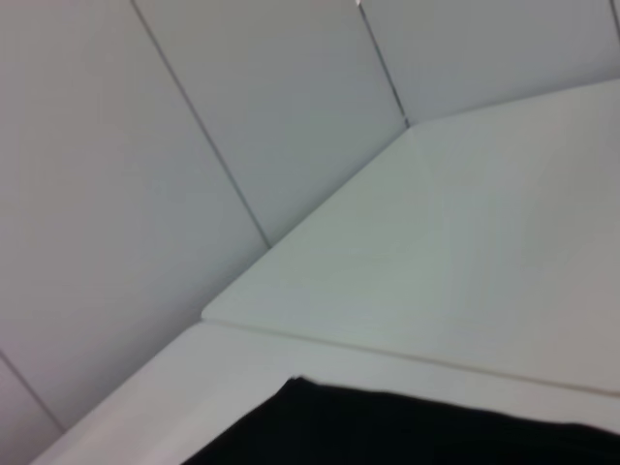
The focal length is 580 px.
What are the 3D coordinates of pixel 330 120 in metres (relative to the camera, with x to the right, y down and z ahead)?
(0.027, -0.203, 1.049)

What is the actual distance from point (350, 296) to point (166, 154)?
0.375 meters

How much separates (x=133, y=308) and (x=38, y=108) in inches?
11.87

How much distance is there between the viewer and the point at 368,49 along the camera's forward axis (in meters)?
1.083

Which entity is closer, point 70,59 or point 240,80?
point 70,59

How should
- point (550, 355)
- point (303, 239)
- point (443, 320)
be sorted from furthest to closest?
point (303, 239) → point (443, 320) → point (550, 355)

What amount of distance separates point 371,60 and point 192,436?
75.8cm

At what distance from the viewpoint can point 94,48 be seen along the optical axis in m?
0.800

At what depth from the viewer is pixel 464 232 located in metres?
0.689

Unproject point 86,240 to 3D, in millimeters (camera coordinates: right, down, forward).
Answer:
(-316, 9, 816)

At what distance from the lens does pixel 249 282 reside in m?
0.876

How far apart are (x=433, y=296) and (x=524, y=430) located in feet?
0.691

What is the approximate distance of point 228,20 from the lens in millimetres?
915

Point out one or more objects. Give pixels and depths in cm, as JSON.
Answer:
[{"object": "black shirt", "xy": [407, 430], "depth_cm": 45.1}]

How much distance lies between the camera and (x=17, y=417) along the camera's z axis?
78.3cm

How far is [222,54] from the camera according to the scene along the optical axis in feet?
2.993

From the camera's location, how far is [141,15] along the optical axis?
32.85 inches

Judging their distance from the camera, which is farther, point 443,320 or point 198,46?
point 198,46
